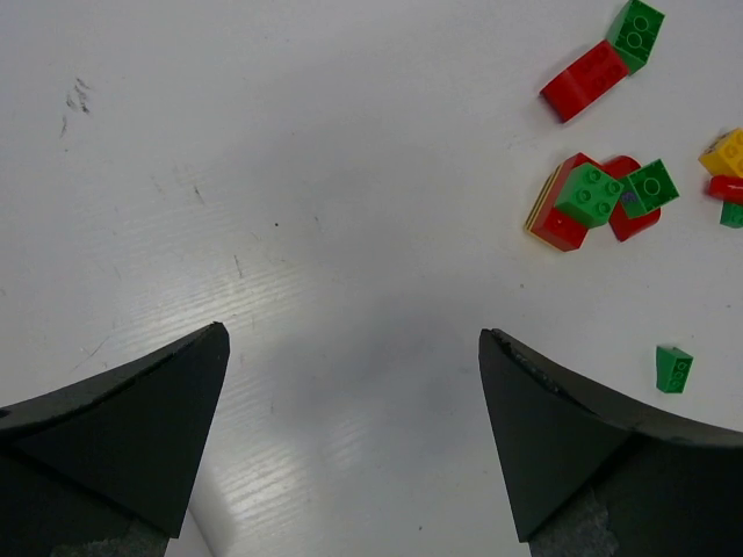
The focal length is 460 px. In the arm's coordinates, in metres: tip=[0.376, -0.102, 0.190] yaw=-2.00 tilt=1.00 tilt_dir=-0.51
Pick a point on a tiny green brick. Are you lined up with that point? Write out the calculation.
Tiny green brick: at (671, 360)
Going straight down, the gripper lands at: (329, 334)
Offset right in the picture ≈ 0.264 m
Offset up in the picture ≈ -0.017 m
Picture right, in the arm's axes = (cos(yaw), sin(yaw)) = (cos(-2.00), sin(-2.00)) = (-0.416, -0.909)
Picture up, in the arm's axes = (-sin(yaw), cos(yaw)) = (0.909, -0.416)
Move = offset right × picture right + offset up × picture up = 0.264 × (-0.416, -0.909) + (-0.017) × (0.909, -0.416) = (-0.125, -0.233) m
Goal = tip + move = (0.376, -0.102) + (-0.125, -0.233) = (0.251, -0.335) m
Length of the move = √((-0.125)² + (-0.233)²) = 0.264 m
Lined up (within 0.02 m)? 0.264 ≥ 0.02, so no
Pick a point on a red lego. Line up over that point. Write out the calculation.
Red lego: at (599, 69)
Going straight down, the gripper lands at: (329, 334)
Offset right in the picture ≈ 0.192 m
Offset up in the picture ≈ 0.197 m
Picture right, in the arm's axes = (cos(yaw), sin(yaw)) = (cos(-2.00), sin(-2.00)) = (-0.416, -0.909)
Picture up, in the arm's axes = (-sin(yaw), cos(yaw)) = (0.909, -0.416)
Move = offset right × picture right + offset up × picture up = 0.192 × (-0.416, -0.909) + 0.197 × (0.909, -0.416) = (0.099, -0.256) m
Goal = tip + move = (0.376, -0.102) + (0.099, -0.256) = (0.475, -0.358) m
Length of the move = √(0.099² + (-0.256)²) = 0.274 m
Lined up before moving (within 0.02 m)? 0.274 ≥ 0.02, so no
